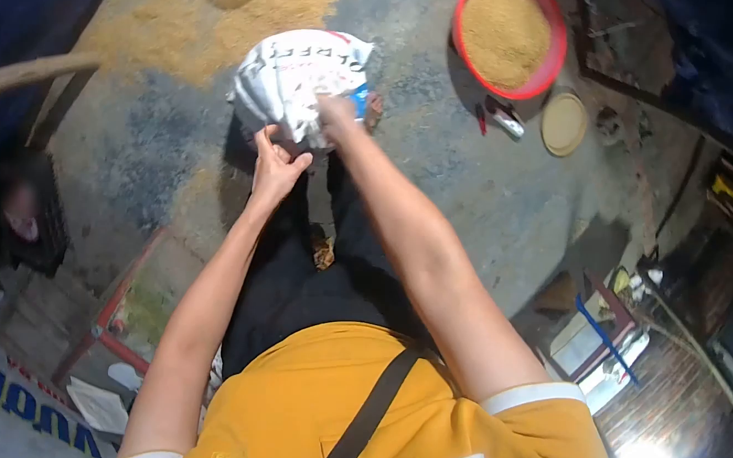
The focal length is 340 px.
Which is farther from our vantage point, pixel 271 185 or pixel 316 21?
pixel 316 21

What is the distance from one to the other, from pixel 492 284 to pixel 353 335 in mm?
1350

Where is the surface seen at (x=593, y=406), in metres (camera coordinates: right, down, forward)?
(1.812, 1.437, 1.953)

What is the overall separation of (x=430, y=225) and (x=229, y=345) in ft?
1.04

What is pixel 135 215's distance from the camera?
1.10 m

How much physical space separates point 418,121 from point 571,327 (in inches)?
73.10

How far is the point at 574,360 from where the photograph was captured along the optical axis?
1.87 metres

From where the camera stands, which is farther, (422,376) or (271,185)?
(271,185)

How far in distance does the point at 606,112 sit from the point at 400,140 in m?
1.09

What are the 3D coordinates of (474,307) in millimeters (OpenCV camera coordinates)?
(93, 69, 278)

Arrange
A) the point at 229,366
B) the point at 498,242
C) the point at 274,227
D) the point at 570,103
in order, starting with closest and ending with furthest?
the point at 229,366 → the point at 274,227 → the point at 570,103 → the point at 498,242

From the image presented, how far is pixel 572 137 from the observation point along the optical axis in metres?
1.27

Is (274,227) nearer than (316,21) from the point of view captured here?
Yes

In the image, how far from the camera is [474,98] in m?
1.13

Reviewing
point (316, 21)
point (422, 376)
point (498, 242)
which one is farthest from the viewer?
point (498, 242)

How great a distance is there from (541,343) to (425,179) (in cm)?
159.4

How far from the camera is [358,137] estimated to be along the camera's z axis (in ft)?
1.35

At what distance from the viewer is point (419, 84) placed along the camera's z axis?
3.538ft

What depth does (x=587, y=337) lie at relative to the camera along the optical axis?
6.058 ft

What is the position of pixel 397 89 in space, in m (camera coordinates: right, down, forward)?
(0.111, -0.462, 1.062)

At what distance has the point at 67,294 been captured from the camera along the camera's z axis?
1.14 m

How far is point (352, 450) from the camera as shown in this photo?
204 mm

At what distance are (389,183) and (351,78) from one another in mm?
316
